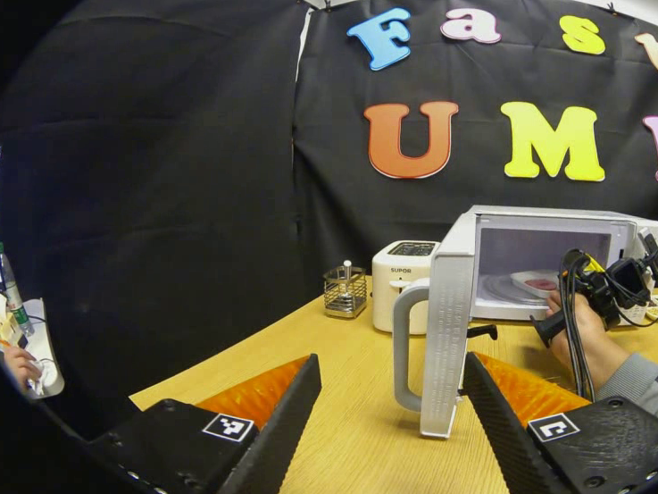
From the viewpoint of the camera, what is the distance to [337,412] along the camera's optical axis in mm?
294

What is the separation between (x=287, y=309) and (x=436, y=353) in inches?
33.03

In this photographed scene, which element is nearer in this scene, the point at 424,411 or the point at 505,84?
the point at 424,411

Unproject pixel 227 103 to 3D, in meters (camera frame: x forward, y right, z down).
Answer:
(0.744, -0.345, -0.485)

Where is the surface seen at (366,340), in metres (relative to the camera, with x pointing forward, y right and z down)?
(0.478, 0.059, 0.188)

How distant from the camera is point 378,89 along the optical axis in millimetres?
823

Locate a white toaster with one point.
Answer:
(403, 262)

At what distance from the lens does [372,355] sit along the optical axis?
0.425 meters

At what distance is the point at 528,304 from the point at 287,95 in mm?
1004

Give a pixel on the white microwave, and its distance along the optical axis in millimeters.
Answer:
[563,221], 347 millimeters

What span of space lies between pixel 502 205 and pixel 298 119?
0.765 meters

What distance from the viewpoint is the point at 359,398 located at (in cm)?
31.8

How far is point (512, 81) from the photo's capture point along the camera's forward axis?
628 mm

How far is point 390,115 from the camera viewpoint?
82.1cm

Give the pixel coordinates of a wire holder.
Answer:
(345, 291)

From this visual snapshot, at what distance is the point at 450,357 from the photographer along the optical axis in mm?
195

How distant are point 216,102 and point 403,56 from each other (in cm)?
64.8

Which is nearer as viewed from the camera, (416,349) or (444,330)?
(444,330)

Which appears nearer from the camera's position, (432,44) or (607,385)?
(607,385)

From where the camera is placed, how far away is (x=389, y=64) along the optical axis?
79.2 cm
